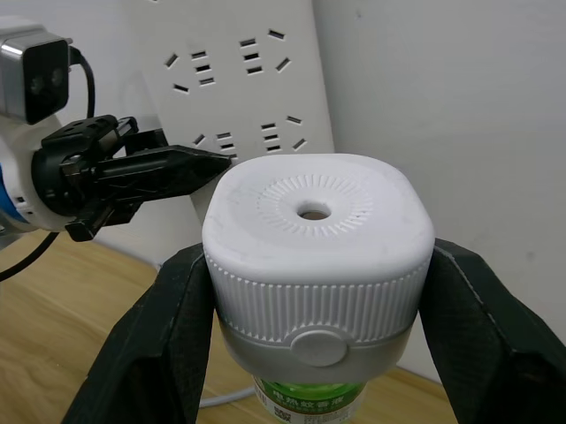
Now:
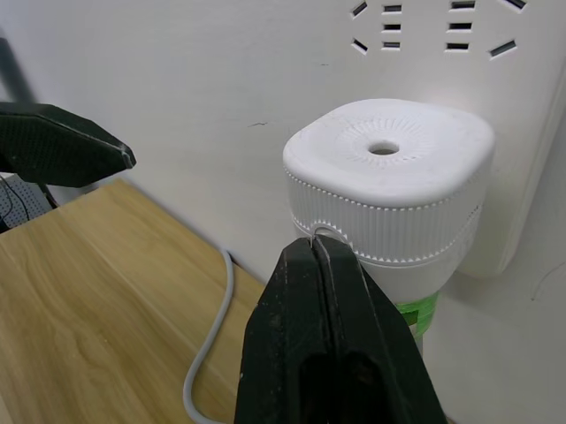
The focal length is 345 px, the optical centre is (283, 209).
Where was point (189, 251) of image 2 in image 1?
[124, 271]
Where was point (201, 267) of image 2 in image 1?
[137, 282]
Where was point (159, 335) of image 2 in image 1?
hidden
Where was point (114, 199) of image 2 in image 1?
[42, 242]
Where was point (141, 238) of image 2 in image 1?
[77, 270]
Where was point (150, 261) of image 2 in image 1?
[89, 289]
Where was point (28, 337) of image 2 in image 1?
out of view
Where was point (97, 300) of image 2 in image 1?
[43, 334]
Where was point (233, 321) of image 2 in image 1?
hidden
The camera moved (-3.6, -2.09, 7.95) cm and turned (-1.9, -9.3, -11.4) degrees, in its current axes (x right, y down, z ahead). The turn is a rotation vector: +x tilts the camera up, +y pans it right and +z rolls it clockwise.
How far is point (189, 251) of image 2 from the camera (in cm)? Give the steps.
In image 1: (124, 271)
Lens distortion: small
With the camera's turn undone = (124, 271) rotated by (1.9, 9.3, 11.4) degrees = (181, 231)
Shift in y = 231 - 251 = -20 px
Pixels from centre = 231 - 209 = 22 px
Depth = (focal length * move down - pixels from centre * move ahead) / shift = (345 * (-2.09) - 22 * 7.95) / (-20) = (-721.05 - 174.9) / (-20) = -895.95 / (-20) = 44.8 cm
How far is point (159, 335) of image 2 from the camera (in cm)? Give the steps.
In image 1: hidden, so can't triangulate
Depth ≈ 35.9 cm
